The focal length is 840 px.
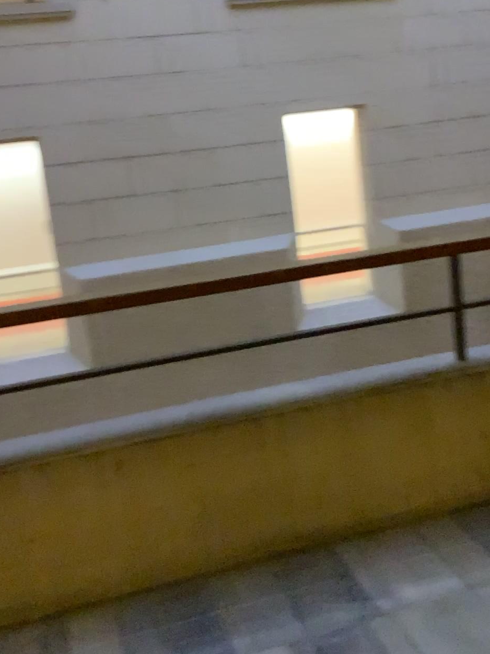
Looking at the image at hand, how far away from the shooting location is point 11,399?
2.73 meters

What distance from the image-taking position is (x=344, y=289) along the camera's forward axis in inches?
113

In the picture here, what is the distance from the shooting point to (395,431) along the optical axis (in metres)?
2.87

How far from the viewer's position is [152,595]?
104 inches

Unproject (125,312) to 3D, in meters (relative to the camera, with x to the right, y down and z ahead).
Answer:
(-0.38, -0.04, 2.67)

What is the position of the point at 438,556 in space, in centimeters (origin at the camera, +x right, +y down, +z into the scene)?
(60, 71, 262)

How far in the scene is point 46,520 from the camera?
8.59 feet

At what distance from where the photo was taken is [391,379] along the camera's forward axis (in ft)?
9.34

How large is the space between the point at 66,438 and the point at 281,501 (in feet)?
2.40

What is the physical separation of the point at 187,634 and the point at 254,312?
99cm

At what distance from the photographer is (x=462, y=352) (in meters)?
2.99

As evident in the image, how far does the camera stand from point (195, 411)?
2.68 metres

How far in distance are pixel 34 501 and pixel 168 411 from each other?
0.47 metres

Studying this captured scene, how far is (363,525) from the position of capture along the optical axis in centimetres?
288

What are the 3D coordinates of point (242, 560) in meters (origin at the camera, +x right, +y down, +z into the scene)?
(-0.01, 0.75, 2.76)
